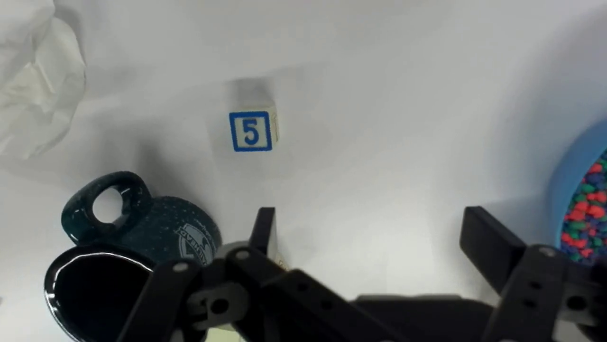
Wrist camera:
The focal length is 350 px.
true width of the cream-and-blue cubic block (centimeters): 3.5
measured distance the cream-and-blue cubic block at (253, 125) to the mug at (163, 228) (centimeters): 10.6
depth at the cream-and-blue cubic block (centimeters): 25.1
